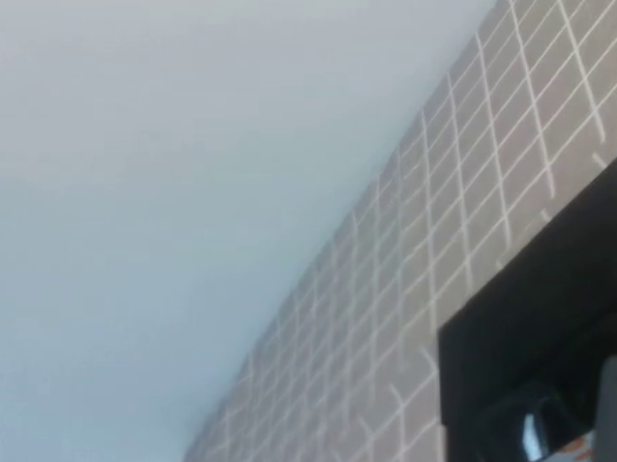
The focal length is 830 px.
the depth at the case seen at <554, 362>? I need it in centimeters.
39.0
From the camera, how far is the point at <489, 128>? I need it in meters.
0.704
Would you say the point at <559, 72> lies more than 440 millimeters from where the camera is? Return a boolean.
True
